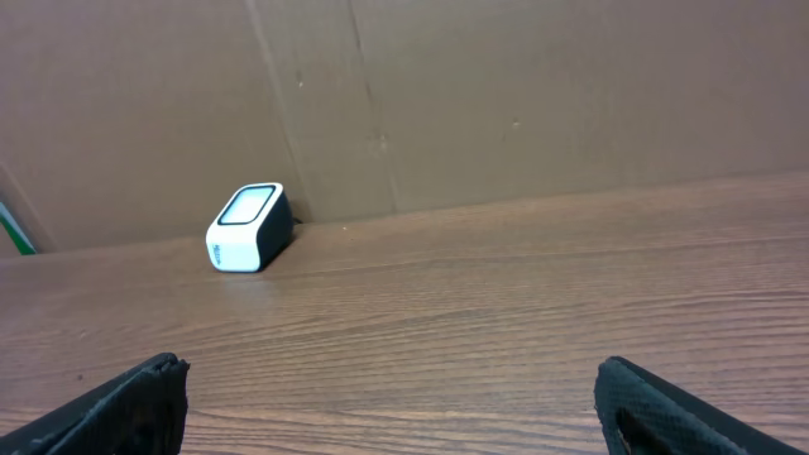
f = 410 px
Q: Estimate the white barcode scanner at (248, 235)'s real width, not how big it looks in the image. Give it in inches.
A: 4.6 inches
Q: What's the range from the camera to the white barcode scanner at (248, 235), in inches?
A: 21.7 inches
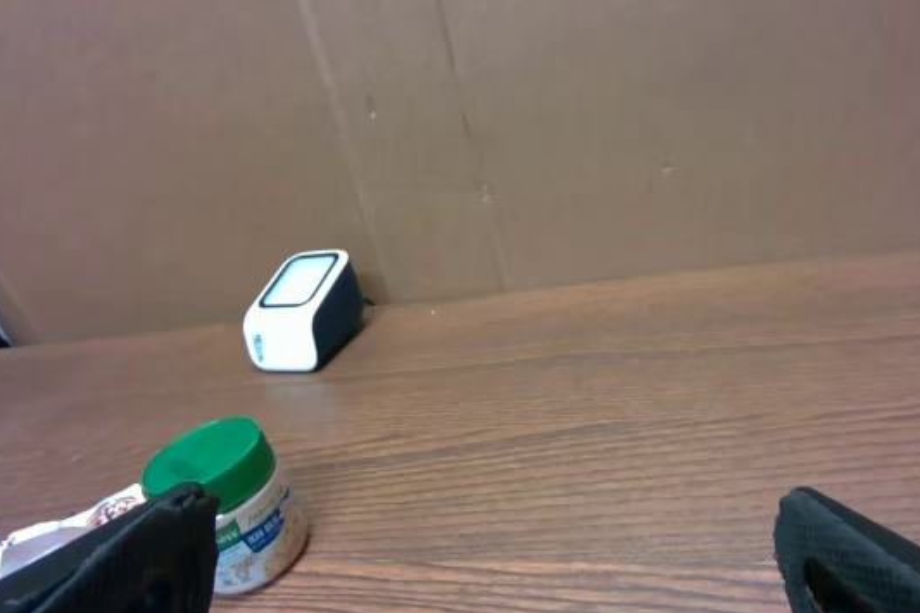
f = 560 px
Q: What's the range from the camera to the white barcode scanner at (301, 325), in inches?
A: 21.7 inches
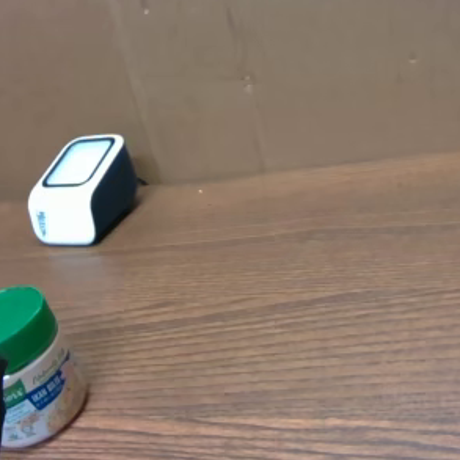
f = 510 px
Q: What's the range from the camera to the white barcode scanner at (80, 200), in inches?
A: 21.7 inches
